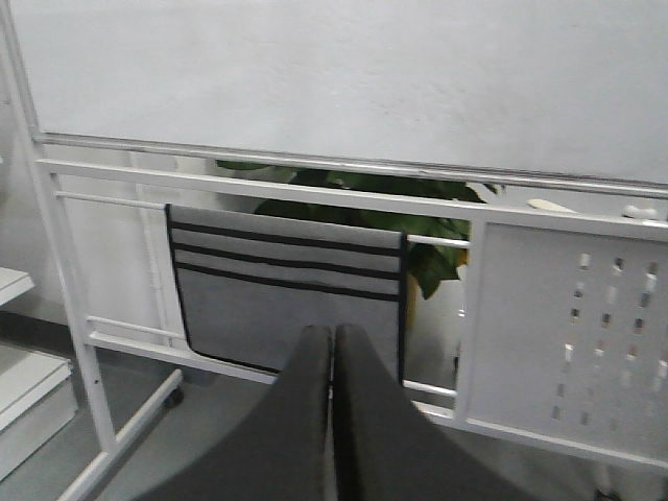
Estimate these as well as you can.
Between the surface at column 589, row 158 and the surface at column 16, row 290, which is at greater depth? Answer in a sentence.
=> Of the pair the surface at column 589, row 158 and the surface at column 16, row 290, the one farther out is the surface at column 16, row 290.
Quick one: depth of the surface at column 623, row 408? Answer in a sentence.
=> The z-distance from the camera to the surface at column 623, row 408 is 76.2 cm.
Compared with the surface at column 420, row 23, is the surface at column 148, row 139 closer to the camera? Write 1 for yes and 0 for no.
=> 0
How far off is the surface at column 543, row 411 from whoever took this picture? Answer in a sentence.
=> The distance between the lens and the surface at column 543, row 411 is 80.8 cm.
